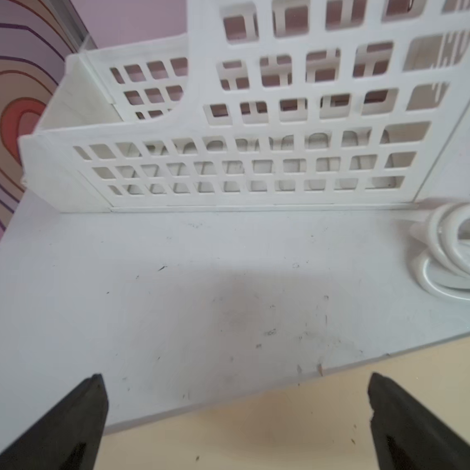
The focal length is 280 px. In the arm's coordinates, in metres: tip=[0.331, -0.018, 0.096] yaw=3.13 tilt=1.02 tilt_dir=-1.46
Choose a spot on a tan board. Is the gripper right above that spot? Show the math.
Tan board: pixel (308, 422)
Where the gripper would land: (262, 402)
Gap right in the picture ≈ 0.026 m
Gap up in the picture ≈ -0.010 m
Picture right, in the arm's axes = (cos(yaw), sin(yaw)) = (cos(3.13), sin(3.13)) = (-1.000, 0.012)
Picture up, in the arm's axes = (-sin(yaw), cos(yaw)) = (-0.012, -1.000)
Move = gap right × picture right + gap up × picture up = 0.026 × (-1.000, 0.012) + (-0.010) × (-0.012, -1.000) = (-0.026, 0.010) m
Target = tip + move = (0.331, -0.018) + (-0.026, 0.010) = (0.305, -0.008) m
Distance to move = √((-0.026)² + 0.010²) = 0.028 m
Lined up (within 0.02 m)? 0.028 ≥ 0.02, so no
